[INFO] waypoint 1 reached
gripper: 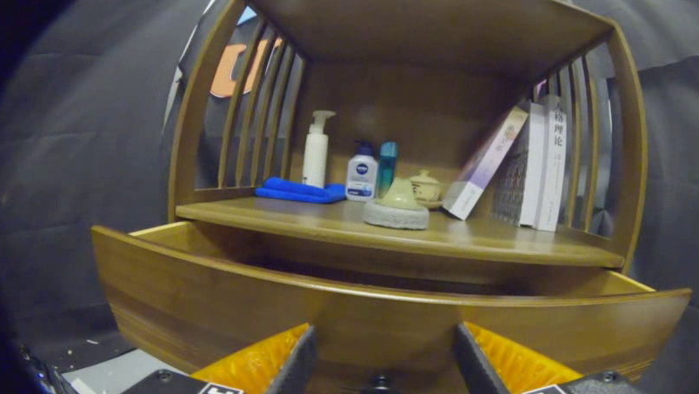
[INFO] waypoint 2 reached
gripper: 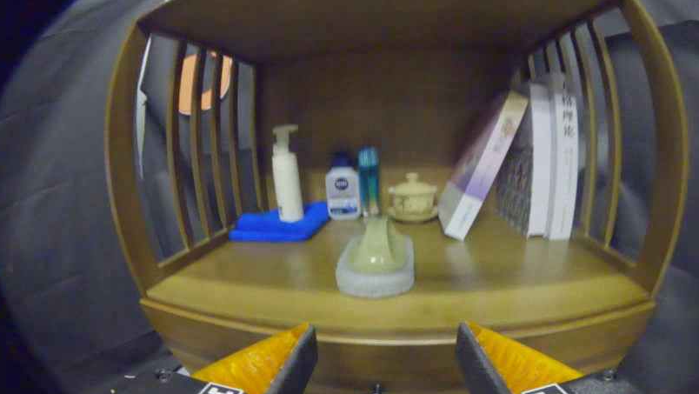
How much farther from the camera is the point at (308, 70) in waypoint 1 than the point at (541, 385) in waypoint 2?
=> 21.5 in
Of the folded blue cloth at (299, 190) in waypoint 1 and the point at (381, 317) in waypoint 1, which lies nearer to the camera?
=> the point at (381, 317) in waypoint 1
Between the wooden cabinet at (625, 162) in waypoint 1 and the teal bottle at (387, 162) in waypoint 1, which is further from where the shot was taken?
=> the teal bottle
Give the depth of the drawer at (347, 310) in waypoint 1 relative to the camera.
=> 5.6 in
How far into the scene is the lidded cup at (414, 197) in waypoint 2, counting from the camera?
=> 16.9 in
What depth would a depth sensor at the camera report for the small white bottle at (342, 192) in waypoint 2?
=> 19.6 in
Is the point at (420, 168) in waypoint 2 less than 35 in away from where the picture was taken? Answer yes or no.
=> yes
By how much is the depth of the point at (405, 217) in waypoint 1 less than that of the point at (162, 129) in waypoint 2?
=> 25.4 in
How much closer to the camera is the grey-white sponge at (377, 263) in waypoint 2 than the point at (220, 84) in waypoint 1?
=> 29.8 in
